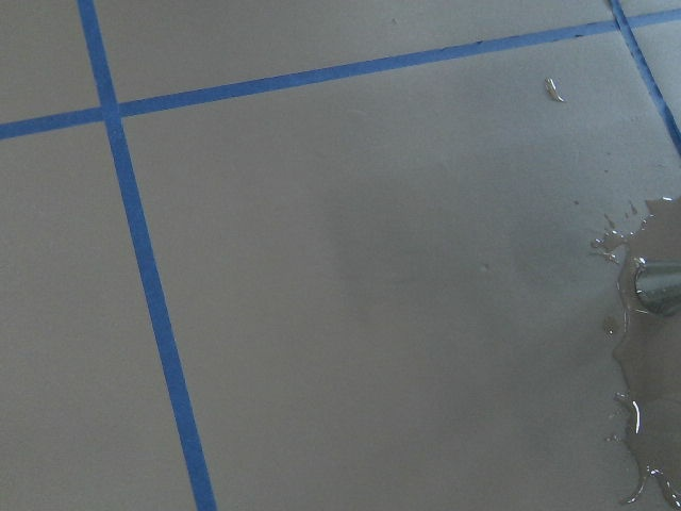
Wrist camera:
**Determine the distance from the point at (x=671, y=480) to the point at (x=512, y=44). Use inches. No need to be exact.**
13

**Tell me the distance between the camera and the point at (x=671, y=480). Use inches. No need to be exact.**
13

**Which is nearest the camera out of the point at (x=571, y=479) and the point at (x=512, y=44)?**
point at (x=571, y=479)

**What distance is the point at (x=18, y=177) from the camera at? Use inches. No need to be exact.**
11

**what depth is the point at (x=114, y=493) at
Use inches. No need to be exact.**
10

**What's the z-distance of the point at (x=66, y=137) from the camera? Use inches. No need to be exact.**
12

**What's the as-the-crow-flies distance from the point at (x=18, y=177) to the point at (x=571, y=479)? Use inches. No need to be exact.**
15

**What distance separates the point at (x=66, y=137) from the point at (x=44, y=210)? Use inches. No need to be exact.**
2

